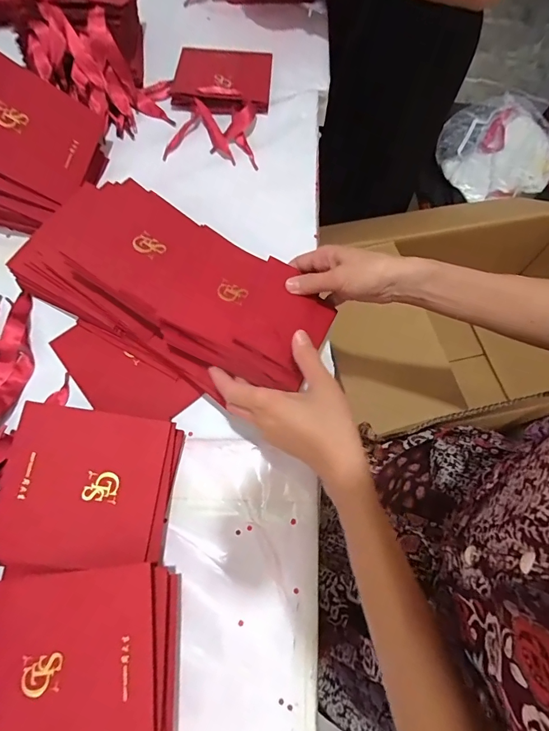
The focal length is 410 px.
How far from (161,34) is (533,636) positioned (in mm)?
1016

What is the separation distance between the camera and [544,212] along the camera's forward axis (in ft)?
2.662

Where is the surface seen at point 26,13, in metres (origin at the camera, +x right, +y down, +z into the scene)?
(-0.312, -0.445, 0.518)

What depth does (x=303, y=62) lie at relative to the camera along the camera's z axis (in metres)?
0.640

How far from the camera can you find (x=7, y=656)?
1.067 feet

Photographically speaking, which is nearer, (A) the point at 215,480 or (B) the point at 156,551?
(B) the point at 156,551

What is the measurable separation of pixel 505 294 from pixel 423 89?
46.8 cm

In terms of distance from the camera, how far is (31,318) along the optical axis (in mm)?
483

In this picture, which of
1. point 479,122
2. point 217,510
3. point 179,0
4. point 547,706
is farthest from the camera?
point 479,122

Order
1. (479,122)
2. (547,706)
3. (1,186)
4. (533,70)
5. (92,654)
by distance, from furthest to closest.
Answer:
1. (533,70)
2. (479,122)
3. (1,186)
4. (92,654)
5. (547,706)

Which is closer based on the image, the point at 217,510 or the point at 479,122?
the point at 217,510

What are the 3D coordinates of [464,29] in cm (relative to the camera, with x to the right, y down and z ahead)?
(25.3, -44.7, 54.6)

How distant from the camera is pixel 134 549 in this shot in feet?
1.215

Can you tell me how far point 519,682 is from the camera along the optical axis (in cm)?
21.0

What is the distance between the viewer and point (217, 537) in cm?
41.2

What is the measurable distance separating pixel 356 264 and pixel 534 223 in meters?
0.613

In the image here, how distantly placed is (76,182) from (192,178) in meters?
0.145

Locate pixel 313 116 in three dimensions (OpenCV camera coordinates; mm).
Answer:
(58, -367, 606)

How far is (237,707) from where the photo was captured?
1.230 feet

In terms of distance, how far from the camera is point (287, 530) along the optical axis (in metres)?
0.421

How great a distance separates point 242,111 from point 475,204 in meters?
0.632

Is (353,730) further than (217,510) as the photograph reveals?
Yes

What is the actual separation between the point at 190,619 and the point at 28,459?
21.6 cm
